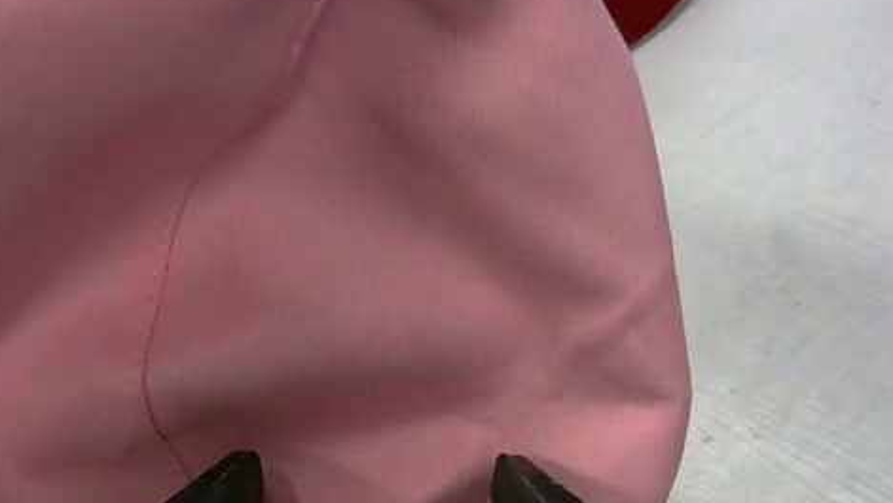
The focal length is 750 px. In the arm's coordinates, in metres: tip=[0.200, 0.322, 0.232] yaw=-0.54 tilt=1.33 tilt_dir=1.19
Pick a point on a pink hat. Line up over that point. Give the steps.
Pink hat: at (156, 190)
Where the gripper would land: (362, 457)
Error right in the image ≈ -0.013 m
Error up in the image ≈ 0.039 m
Image right, in the arm's axes = (cos(yaw), sin(yaw)) = (cos(-0.54), sin(-0.54)) = (0.858, -0.514)
Image up, in the arm's axes = (-sin(yaw), cos(yaw)) = (0.514, 0.858)
Move = error right · image right + error up · image up = -0.013 · (0.858, -0.514) + 0.039 · (0.514, 0.858) = (0.009, 0.040) m
Goal = tip + move = (0.200, 0.322) + (0.009, 0.040) = (0.209, 0.362) m
Length of the move = √(0.009² + 0.040²) = 0.041 m
Already lined up (within 0.02 m)? 0.041 ≥ 0.02, so no
